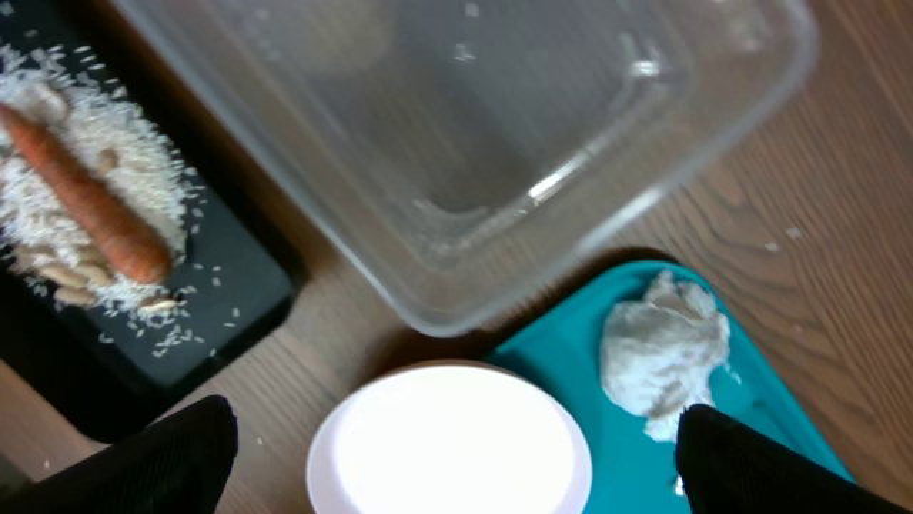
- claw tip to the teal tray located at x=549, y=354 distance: 23 centimeters
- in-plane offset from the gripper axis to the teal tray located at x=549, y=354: right 6 centimeters and down 12 centimeters
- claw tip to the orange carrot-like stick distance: 27 centimeters
